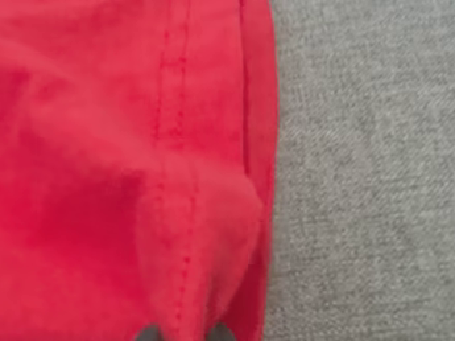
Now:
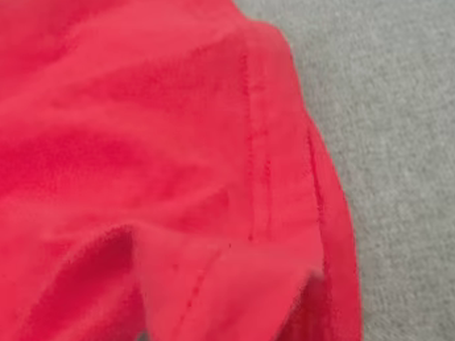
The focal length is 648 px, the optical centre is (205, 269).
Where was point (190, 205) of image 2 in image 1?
out of view
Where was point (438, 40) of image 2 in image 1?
out of view
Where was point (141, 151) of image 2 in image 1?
out of view
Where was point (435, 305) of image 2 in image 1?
[357, 100]
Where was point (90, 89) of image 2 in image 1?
out of view
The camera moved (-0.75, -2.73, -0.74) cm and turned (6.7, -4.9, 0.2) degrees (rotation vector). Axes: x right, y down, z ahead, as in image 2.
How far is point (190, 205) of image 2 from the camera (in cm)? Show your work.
In image 1: out of view, so can't triangulate
Estimated depth ≈ 16.0 cm
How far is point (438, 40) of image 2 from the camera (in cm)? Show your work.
In image 1: out of view, so can't triangulate
Estimated depth ≈ 20.4 cm
